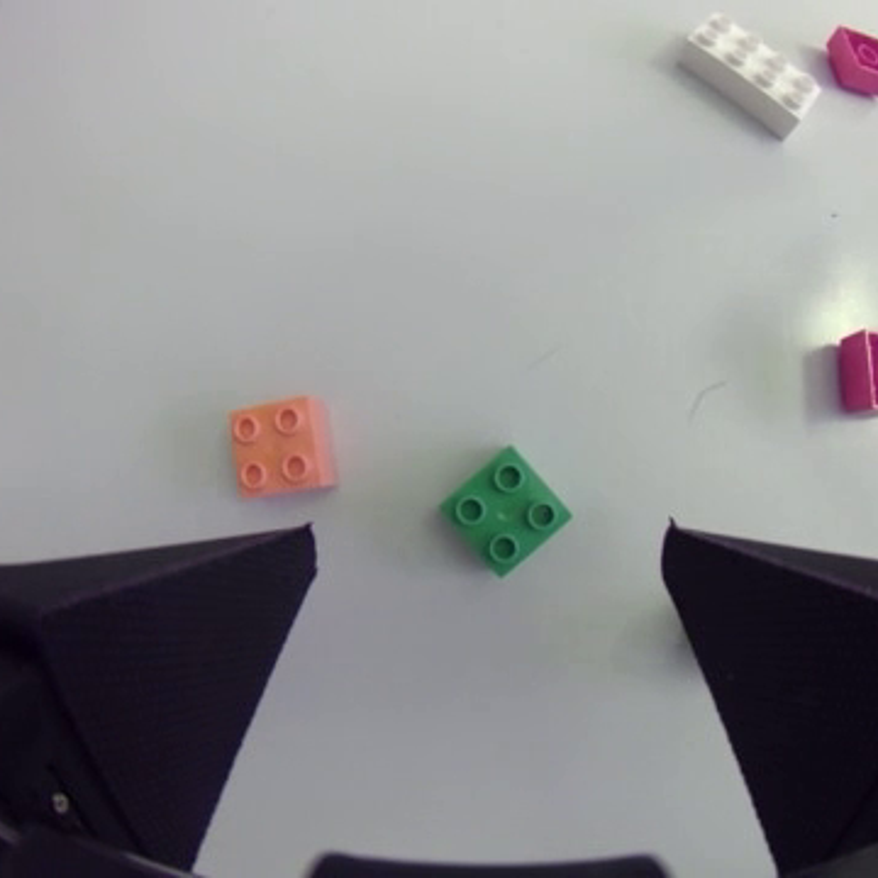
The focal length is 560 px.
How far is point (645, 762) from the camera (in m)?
0.178
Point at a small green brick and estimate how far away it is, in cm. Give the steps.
Pixel: (506, 510)
Endpoints: (468, 544), (540, 481)
Apparent size = sqrt((540 - 468)**2 + (544 - 481)**2) = 96 px
True size ~ 3.0 cm
Distance = focal length * true size / apparent size = 560 * 3.0 / 96 = 17.5 cm
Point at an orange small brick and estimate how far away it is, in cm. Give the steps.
Pixel: (279, 430)
Endpoints: (275, 403), (288, 490)
Apparent size = sqrt((288 - 275)**2 + (490 - 403)**2) = 88 px
True size ~ 2.9 cm
Distance = focal length * true size / apparent size = 560 * 2.9 / 88 = 18.5 cm
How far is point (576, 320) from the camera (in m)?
0.202
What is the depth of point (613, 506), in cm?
19.3
